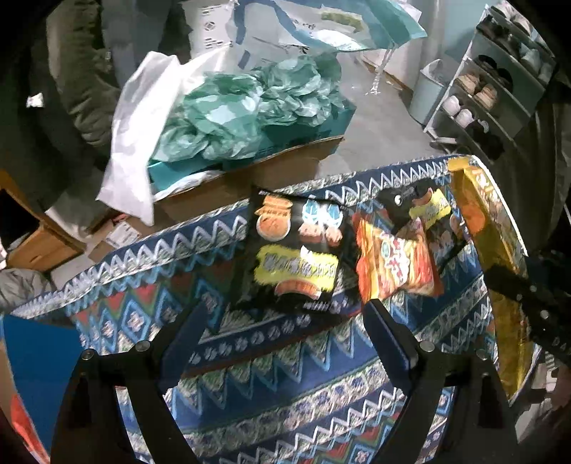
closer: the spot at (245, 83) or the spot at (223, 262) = The spot at (223, 262)
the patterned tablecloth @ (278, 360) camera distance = 164 mm
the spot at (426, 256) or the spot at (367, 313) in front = The spot at (367, 313)
